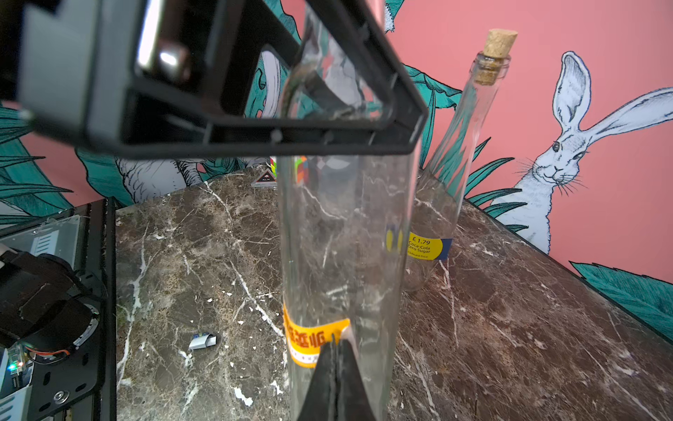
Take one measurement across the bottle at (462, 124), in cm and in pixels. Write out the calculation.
Real size ~ 32.9 cm
Endpoints: (410, 290), (493, 29)
Apparent size = sqrt((493 - 410)**2 + (290 - 29)**2) = 274 px
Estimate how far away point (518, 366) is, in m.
0.33
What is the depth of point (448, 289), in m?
0.41
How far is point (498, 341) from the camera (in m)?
0.36
